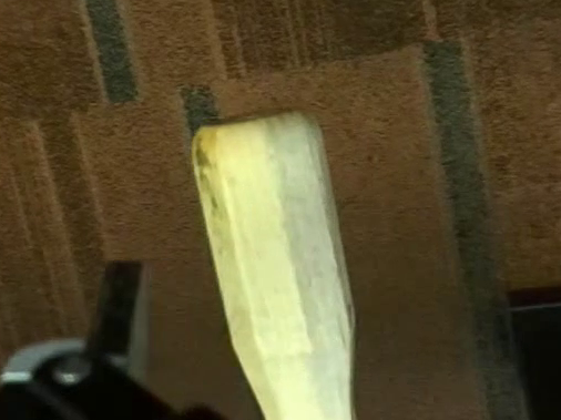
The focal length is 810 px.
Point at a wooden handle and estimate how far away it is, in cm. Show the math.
Position in the image: (259, 155)
Edges: (225, 310), (348, 287)
Span in pixels = sqrt((348 - 225)^2 + (310 - 287)^2) = 125 px
Physical span ≈ 3.5 cm
Depth = focal length * physical span / span in pixels = 810 * 3.5 / 125 = 22.7 cm
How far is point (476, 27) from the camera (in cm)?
98.2
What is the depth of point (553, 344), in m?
0.964
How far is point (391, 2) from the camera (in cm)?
100.2
